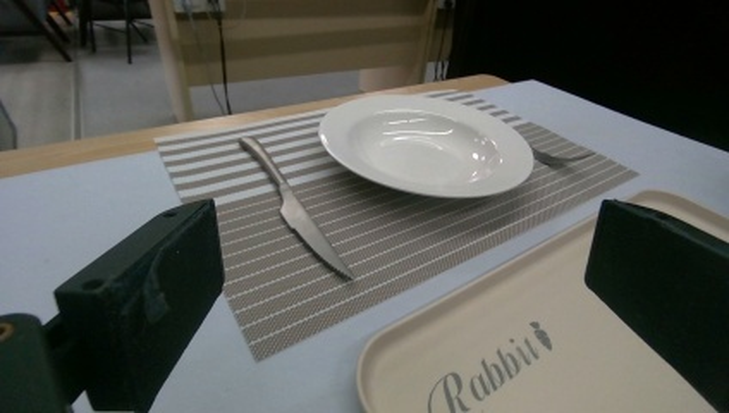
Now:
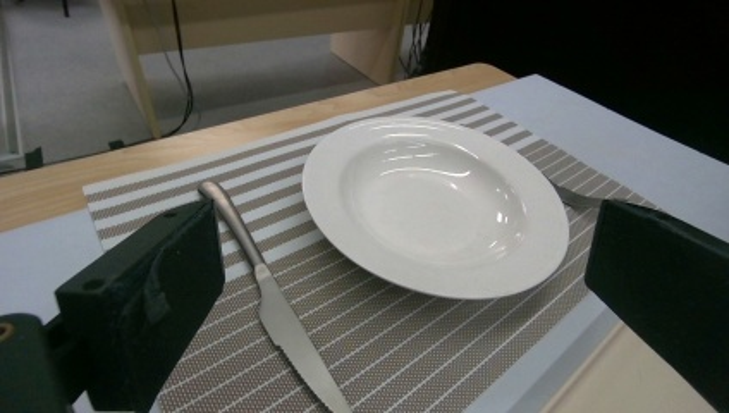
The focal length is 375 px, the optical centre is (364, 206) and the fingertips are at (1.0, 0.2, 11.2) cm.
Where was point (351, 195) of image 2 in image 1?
[357, 144]
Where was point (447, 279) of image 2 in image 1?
[430, 186]
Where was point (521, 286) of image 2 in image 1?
[491, 191]
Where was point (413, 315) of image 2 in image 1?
[405, 220]
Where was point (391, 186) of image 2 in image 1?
[389, 139]
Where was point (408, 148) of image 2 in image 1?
[404, 116]
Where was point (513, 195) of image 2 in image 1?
[487, 141]
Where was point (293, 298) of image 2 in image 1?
[307, 206]
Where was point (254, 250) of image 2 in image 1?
[280, 177]
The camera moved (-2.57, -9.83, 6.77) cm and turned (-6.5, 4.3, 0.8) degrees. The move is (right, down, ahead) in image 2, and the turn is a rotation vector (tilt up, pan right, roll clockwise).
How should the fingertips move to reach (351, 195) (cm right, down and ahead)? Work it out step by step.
In image 1: (357, 144)
Lens distortion: small
With the camera's turn undone = (357, 144) rotated by (6.5, -4.3, -0.8) degrees = (327, 99)
Parallax in y = 99 − 195 = -96 px
Pixels from centre = 99 − 206 = -107 px
Depth = (focal length × move down − pixels from centre × move ahead) ÷ parallax = (375 × (-9.83) − (-107) × 6.77) ÷ (-96) = (-3686.25 − (-724.39)) ÷ (-96) = -2961.86 ÷ (-96) = 30.9 cm
Right of the camera = (x − centre x) × depth ÷ focal length = (351 − 364) × 30.9 ÷ 375 = -1.1 cm
Down from the camera = (y − centre y) × depth ÷ focal length = (195 − 206) × 30.9 ÷ 375 = -0.9 cm
From the fingertips = (right, down, depth) − fingertips = (-1.1, -0.9, 30.9) − (1.0, 0.2, 11.2) = (-2.1, -1.1, 19.7) cm
Between the fingers? no
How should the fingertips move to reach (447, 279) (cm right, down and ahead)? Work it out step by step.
In image 1: (430, 186)
Lens distortion: small
With the camera's turn undone = (430, 186) rotated by (6.5, -4.3, -0.8) degrees = (401, 143)
Parallax in y = 143 − 279 = -136 px
Pixels from centre = 143 − 206 = -63 px
Depth = (focal length × move down − pixels from centre × move ahead) ÷ parallax = (375 × (-9.83) − (-63) × 6.77) ÷ (-136) = (-3686.25 − (-426.51)) ÷ (-136) = -3259.74 ÷ (-136) = 24.0 cm
Right of the camera = (x − centre x) × depth ÷ focal length = (447 − 364) × 24.0 ÷ 375 = 5.3 cm
Down from the camera = (y − centre y) × depth ÷ focal length = (279 − 206) × 24.0 ÷ 375 = 4.7 cm
From the fingertips = (right, down, depth) − fingertips = (5.3, 4.7, 24.0) − (1.0, 0.2, 11.2) = (4.3, 4.5, 12.8) cm
Between the fingers? no
